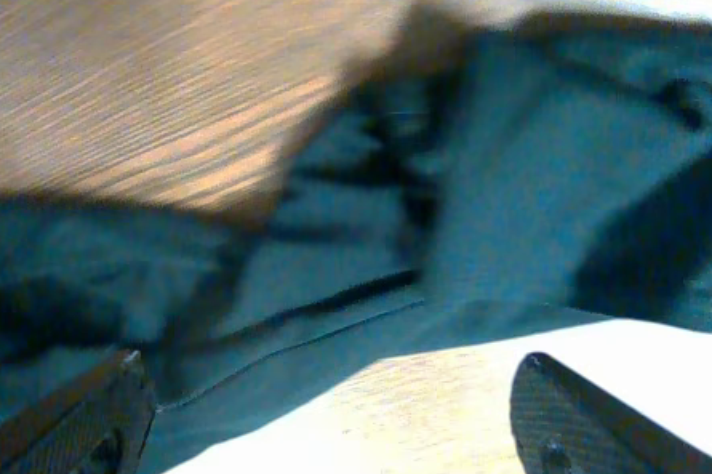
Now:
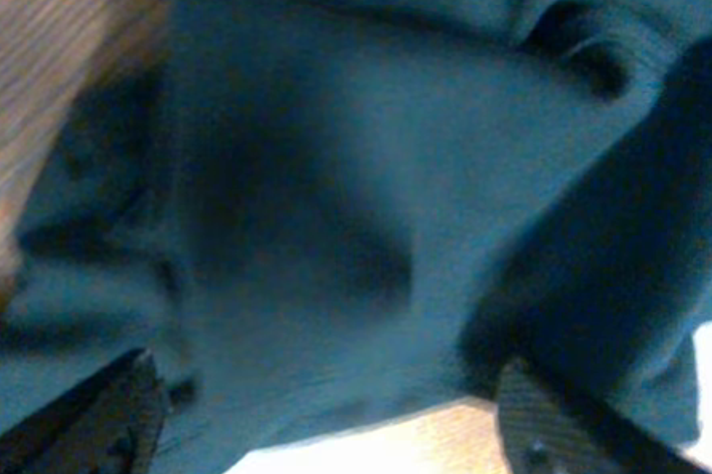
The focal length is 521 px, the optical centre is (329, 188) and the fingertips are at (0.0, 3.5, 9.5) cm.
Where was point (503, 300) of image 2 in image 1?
[606, 248]
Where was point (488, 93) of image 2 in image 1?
[631, 119]
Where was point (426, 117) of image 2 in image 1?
[592, 129]
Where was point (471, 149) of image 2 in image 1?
[610, 152]
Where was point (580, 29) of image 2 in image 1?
[683, 94]
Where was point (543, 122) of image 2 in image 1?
[655, 140]
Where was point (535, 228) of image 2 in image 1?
[631, 207]
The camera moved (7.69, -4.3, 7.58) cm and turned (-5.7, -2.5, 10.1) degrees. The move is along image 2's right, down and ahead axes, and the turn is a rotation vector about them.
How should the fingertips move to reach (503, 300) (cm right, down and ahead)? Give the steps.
Match in image 1: (606, 248)
Lens distortion: small
With the camera's turn undone = (606, 248) rotated by (5.7, 2.5, -10.1) degrees = (637, 144)
Disparity in y = 144 − 300 = -156 px
Pixels from centre = 144 − 188 = -44 px
Depth = (focal length × move down − pixels from centre × move ahead) / disparity = (521 × (-4.3) − (-44) × 7.58) / (-156) = (-2240.3 − (-333.52)) / (-156) = -1906.78 / (-156) = 12.2 cm
Right of the camera = (x − centre x) × depth / focal length = (503 − 329) × 12.2 / 521 = 4.1 cm
Down from the camera = (y − centre y) × depth / focal length = (300 − 188) × 12.2 / 521 = 2.6 cm
Offset = (right, down, depth) − fingertips = (4.1, 2.6, 12.2) − (0.0, 3.5, 9.5) = (4.1, -0.9, 2.7) cm
Would the fingertips close on that exact spot? no
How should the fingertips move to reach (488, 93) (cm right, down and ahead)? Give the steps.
Match in image 1: (631, 119)
Lens distortion: small
With the camera's turn undone = (631, 119) rotated by (5.7, 2.5, -10.1) degrees = (647, 6)
Disparity in x = 647 − 488 = 159 px
Pixels from centre = 647 − 329 = 318 px
Depth = (focal length × move right − pixels from centre × move ahead) / disparity = (521 × 7.69 − 318 × 7.58) / 159 = (4006.49 − 2410.44) / 159 = 1596.05 / 159 = 10.0 cm
Right of the camera = (x − centre x) × depth / focal length = (488 − 329) × 10.0 / 521 = 3.1 cm
Down from the camera = (y − centre y) × depth / focal length = (93 − 188) × 10.0 / 521 = -1.8 cm
Offset = (right, down, depth) − fingertips = (3.1, -1.8, 10.0) − (0.0, 3.5, 9.5) = (3.1, -5.3, 0.5) cm
Would the fingertips close on that exact spot? no
